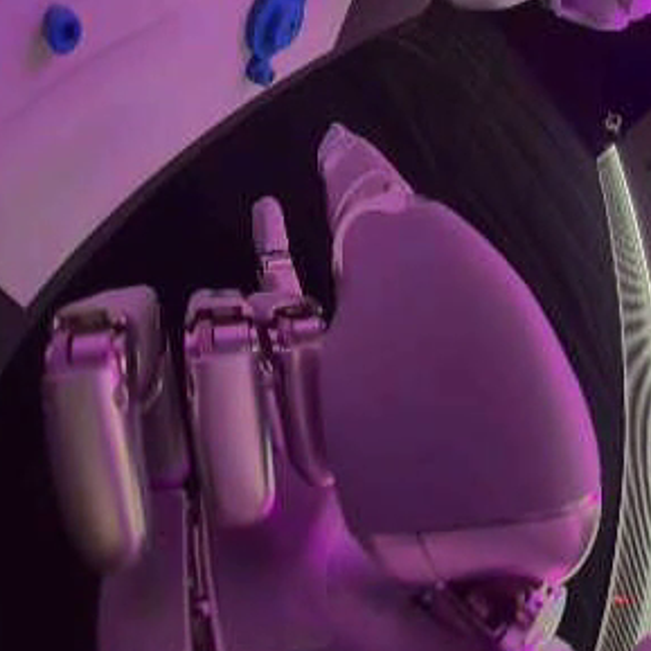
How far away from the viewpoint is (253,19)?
0.167 m

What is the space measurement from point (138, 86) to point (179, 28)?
36 millimetres

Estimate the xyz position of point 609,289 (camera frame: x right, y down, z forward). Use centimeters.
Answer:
(154.4, -9.0, 119.5)

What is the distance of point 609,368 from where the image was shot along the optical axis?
1.021m

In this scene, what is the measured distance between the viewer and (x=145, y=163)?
19.0 centimetres

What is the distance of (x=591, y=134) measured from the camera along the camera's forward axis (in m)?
1.641

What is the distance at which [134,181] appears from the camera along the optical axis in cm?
19.1

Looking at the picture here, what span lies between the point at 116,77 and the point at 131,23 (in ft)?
0.091

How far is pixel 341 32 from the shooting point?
0.307m

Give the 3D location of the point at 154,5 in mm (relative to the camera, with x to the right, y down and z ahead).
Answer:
(-90, -120, 101)

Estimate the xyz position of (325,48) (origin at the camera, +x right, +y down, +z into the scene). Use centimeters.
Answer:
(-0.5, -27.1, 30.7)

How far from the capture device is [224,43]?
17.1 centimetres

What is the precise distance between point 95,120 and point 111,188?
0.180ft

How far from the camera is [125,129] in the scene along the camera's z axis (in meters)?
0.149

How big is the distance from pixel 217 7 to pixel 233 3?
1.4cm

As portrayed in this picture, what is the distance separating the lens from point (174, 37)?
13.1 centimetres
